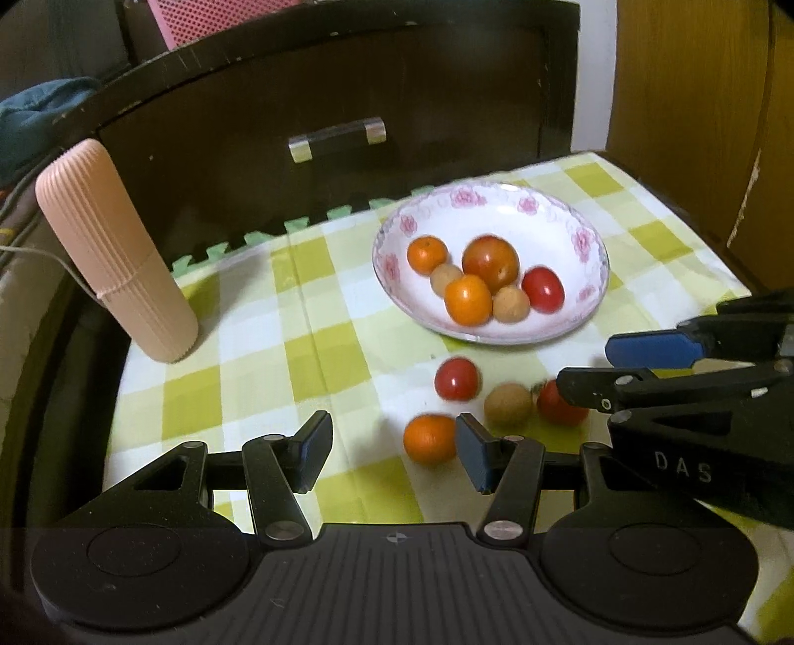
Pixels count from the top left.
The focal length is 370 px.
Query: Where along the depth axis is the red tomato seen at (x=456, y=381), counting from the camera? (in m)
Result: 0.223 m
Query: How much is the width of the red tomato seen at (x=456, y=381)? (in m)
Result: 0.028 m
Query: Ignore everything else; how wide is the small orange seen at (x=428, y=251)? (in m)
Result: 0.032 m
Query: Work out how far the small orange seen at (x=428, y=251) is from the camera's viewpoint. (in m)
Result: 0.280 m
